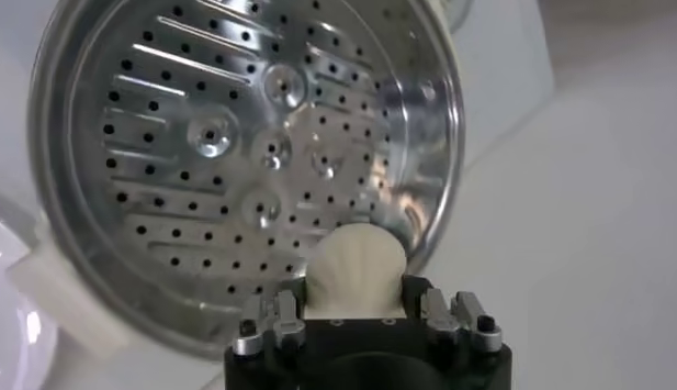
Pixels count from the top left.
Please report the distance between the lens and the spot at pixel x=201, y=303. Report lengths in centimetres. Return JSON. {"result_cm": 29.8}
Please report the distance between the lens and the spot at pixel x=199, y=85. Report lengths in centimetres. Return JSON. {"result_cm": 27.5}
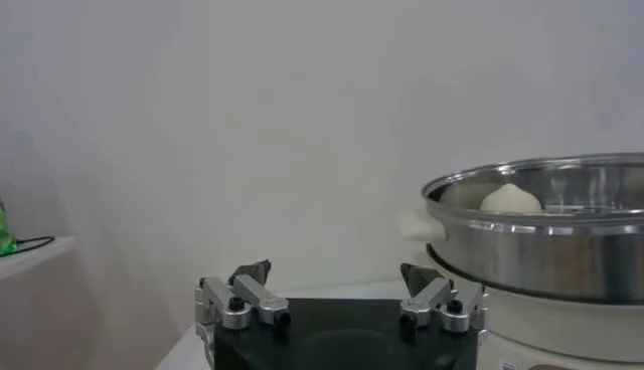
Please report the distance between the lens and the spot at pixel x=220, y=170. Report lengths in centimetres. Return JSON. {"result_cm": 67.1}
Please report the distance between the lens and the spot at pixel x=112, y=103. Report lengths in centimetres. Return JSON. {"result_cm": 66.9}
